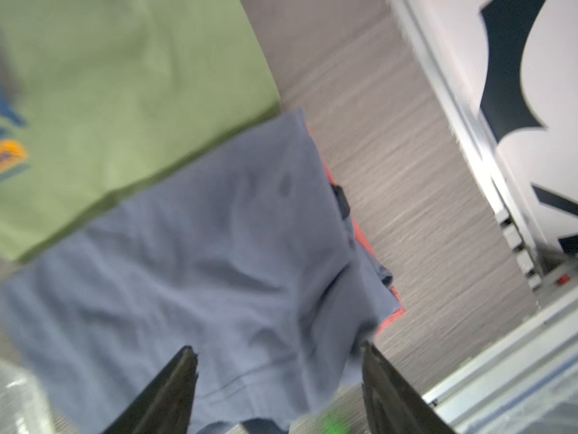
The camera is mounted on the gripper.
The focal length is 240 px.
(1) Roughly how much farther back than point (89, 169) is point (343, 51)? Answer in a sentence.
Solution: Taking point (89, 169) as the reference, point (343, 51) is farther away by 3 centimetres.
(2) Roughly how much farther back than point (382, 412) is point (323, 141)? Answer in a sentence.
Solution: Taking point (382, 412) as the reference, point (323, 141) is farther away by 12 centimetres.
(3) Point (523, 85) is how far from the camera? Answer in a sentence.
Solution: The camera is separated from point (523, 85) by 22 centimetres.
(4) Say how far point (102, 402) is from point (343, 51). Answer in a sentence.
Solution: A straight line from point (102, 402) to point (343, 51) would be 31 centimetres long.
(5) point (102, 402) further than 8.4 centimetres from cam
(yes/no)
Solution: Yes
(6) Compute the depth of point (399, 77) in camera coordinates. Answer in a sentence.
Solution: Point (399, 77) lies at roughly 21 centimetres from the camera.
